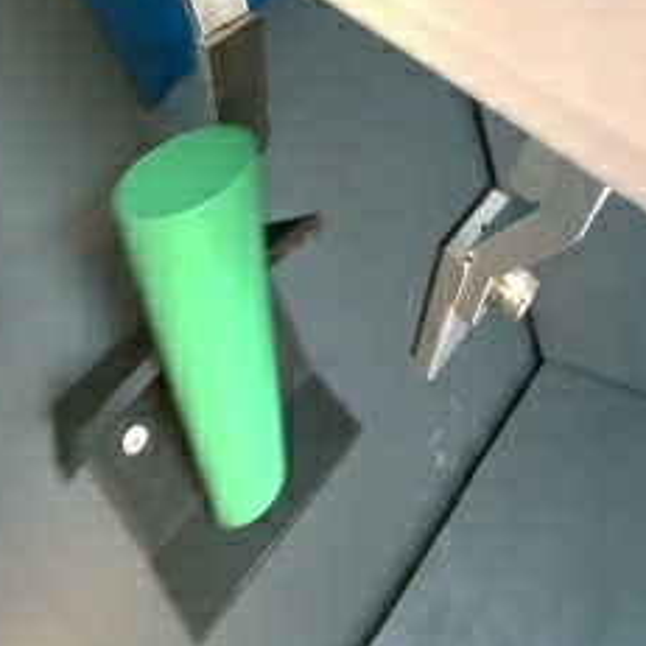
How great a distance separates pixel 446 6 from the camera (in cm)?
7.7

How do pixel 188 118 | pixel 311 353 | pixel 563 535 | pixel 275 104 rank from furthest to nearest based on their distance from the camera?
pixel 563 535 → pixel 311 353 → pixel 275 104 → pixel 188 118

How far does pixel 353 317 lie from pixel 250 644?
6.50 inches

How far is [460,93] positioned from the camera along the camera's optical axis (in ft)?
1.121

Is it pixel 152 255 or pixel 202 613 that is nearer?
pixel 152 255

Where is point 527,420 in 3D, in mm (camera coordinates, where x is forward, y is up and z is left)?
(382, -64, -177)

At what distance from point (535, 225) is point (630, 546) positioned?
0.349 m

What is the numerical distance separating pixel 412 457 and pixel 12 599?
0.824 feet

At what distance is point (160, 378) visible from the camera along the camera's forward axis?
8.54 inches

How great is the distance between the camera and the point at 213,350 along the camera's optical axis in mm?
144

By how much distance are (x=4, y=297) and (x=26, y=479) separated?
0.062 m

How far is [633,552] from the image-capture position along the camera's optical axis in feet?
1.135

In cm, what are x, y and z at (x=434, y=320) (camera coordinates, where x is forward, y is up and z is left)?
(11.9, 0.1, -3.0)

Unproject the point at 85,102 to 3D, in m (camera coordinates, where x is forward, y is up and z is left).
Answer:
(0.199, 0.078, 0.111)

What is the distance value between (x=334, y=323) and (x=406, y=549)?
0.149m

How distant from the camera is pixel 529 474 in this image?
0.364 metres

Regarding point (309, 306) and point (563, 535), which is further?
point (563, 535)

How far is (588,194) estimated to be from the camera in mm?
89

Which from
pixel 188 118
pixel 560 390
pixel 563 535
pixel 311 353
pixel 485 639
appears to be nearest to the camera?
pixel 188 118

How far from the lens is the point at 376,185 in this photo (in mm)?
299

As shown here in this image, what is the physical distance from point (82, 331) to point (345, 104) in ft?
0.611

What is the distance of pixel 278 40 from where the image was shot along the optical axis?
25.3 cm

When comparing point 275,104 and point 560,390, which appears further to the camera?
point 560,390
